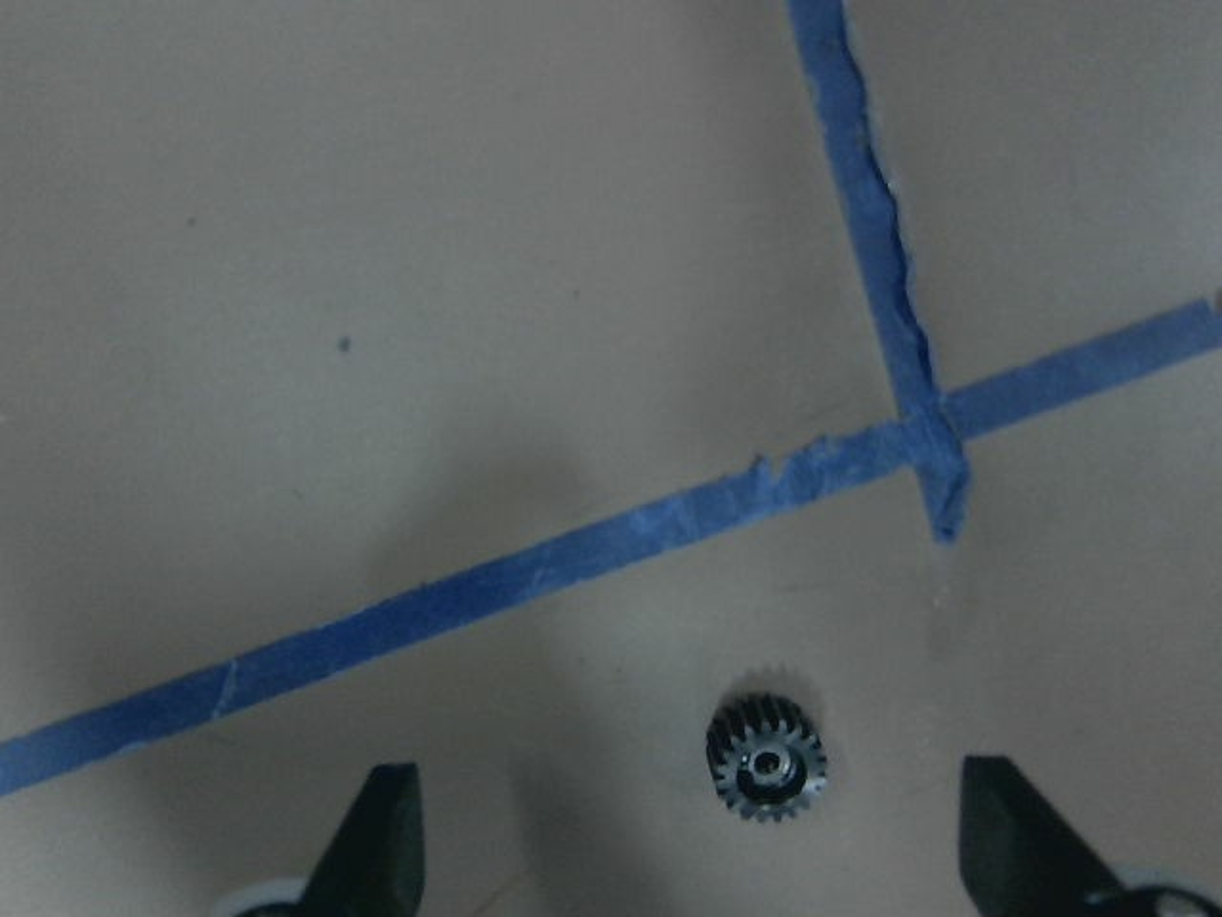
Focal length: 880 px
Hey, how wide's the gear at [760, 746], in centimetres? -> 2.2 centimetres.
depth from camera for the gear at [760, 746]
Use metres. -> 0.171 metres.
